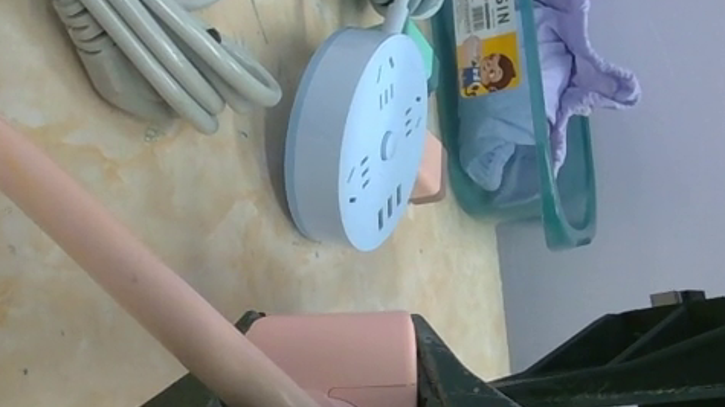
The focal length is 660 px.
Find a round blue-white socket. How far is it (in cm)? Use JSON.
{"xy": [359, 116], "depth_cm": 29.2}
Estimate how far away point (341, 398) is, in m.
0.097
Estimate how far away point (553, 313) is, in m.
0.708
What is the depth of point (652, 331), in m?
0.184
